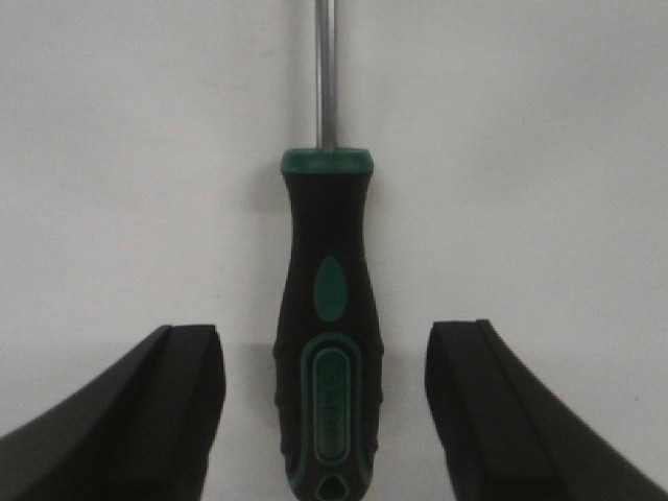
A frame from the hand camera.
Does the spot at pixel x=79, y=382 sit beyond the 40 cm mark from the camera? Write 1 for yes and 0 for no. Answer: 0
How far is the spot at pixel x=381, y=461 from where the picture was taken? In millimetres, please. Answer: The camera is 183 mm from the spot at pixel x=381, y=461.
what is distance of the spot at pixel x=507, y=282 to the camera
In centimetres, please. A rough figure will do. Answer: 17 cm, roughly.
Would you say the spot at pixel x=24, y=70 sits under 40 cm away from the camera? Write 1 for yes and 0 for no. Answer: 1
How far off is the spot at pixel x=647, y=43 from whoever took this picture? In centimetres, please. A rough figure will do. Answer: About 15 cm from the camera.
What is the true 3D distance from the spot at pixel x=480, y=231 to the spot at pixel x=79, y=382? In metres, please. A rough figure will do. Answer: Straight line: 0.14 m.
